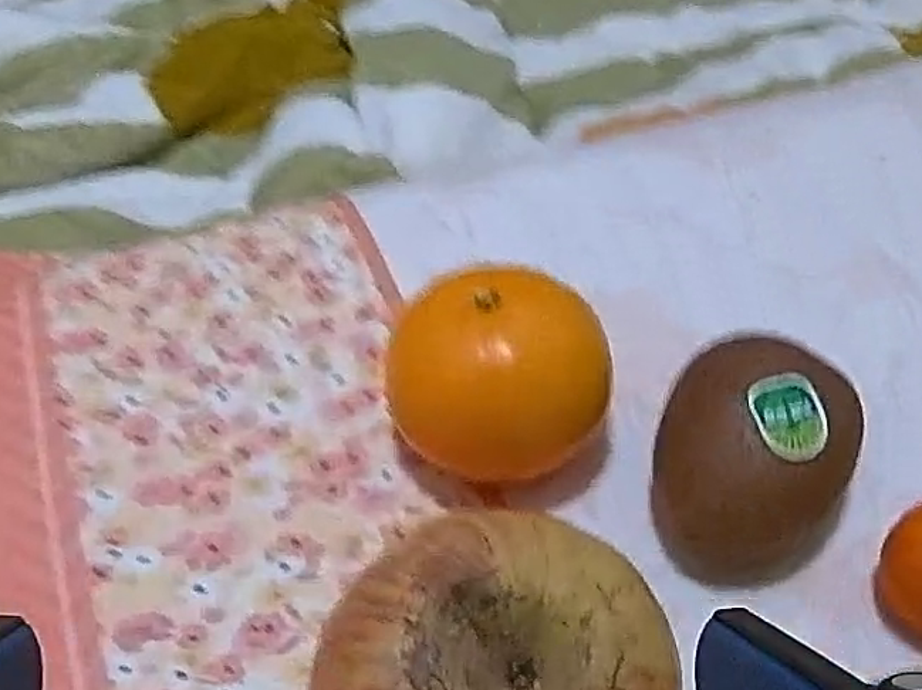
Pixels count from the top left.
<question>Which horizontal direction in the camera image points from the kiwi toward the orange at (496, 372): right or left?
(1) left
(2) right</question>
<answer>1</answer>
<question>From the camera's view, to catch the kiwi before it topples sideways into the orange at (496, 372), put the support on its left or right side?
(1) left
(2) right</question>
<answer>1</answer>
